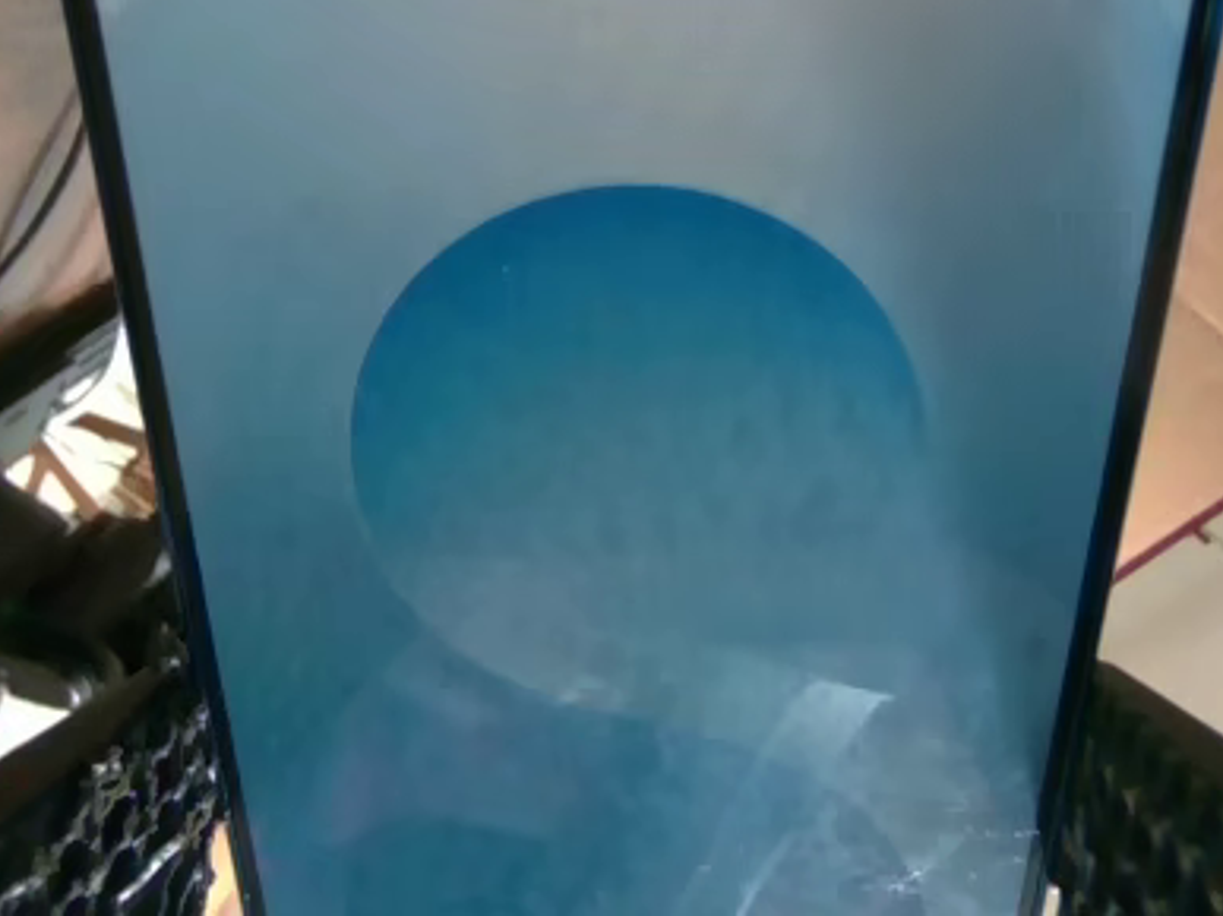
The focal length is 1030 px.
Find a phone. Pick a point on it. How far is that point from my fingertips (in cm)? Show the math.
Where the fingertips would meet: pixel (631, 712), depth ~ 9.5 cm
Phone: pixel (646, 93), depth ~ 7.1 cm
Forward = object depth - fingertip depth = 7.1 - 9.5 = -2.4 cm
Right of the fingertips ~ 0.1 cm
Down from the fingertips ~ -5.1 cm
Distance = sqrt(forward**2 + right**2 + down**2) = sqrt((-2.4)**2 + 0.1**2 + (-5.1)**2) = 5.6 cm
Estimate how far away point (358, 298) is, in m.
0.075
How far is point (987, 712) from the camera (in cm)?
8.6
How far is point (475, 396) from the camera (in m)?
0.078
